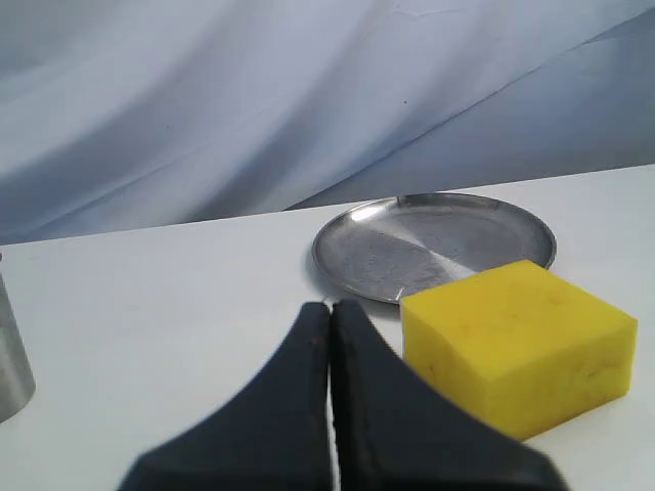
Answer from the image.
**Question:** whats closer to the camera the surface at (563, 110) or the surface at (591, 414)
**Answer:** the surface at (591, 414)

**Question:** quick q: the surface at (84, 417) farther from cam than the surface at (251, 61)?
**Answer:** no

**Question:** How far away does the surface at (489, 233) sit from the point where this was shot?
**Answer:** About 0.447 m from the camera.

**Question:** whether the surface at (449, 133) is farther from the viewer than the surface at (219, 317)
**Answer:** yes

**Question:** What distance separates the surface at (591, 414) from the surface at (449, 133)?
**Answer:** They're about 0.522 m apart.

